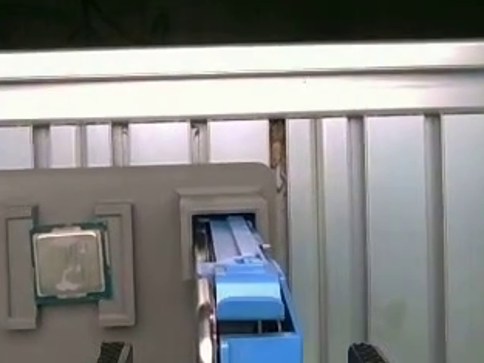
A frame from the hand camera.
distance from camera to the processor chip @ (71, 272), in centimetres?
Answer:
About 29 cm.
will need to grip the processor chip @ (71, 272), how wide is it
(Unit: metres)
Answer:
About 0.03 m.
